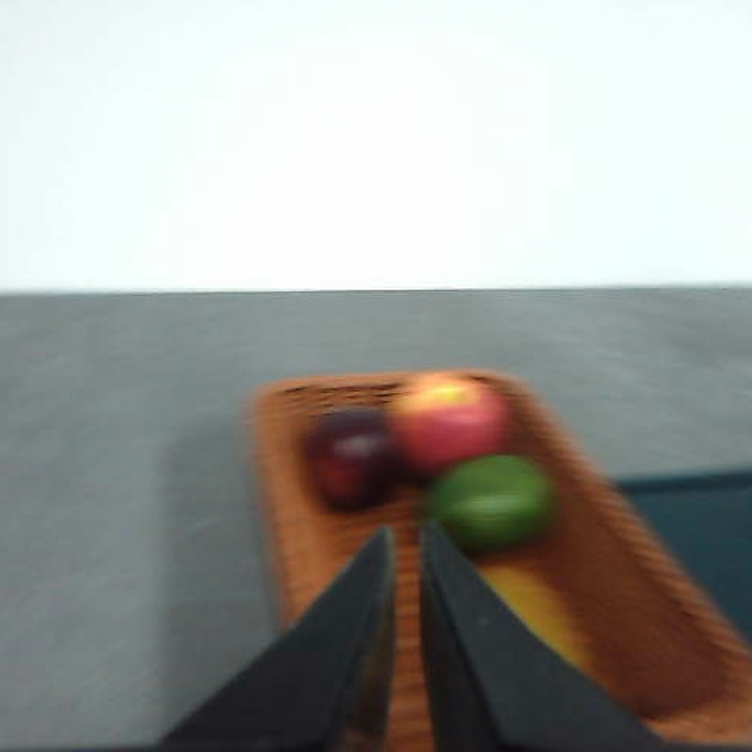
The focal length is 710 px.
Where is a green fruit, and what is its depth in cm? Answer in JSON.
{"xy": [492, 502], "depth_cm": 40.3}
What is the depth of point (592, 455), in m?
0.56
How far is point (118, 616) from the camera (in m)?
0.37
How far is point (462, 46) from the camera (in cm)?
68.0
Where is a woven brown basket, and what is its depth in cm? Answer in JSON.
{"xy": [669, 657], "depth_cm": 33.6}
